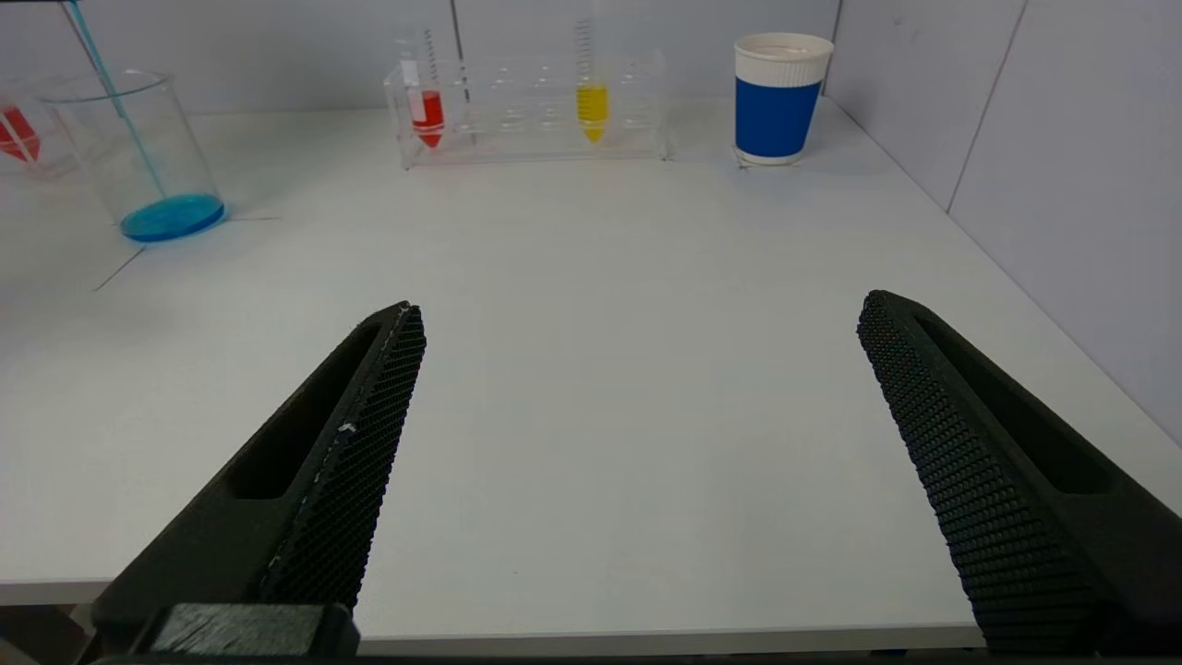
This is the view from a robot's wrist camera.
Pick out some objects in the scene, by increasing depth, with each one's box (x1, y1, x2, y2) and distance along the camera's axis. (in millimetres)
clear plastic cup: [38, 70, 226, 242], 398 mm
blue and white paper cup: [735, 33, 834, 165], 462 mm
test tube with yellow liquid: [574, 0, 610, 144], 507 mm
test tube with red liquid: [401, 29, 445, 149], 510 mm
clear test tube rack: [385, 42, 668, 169], 611 mm

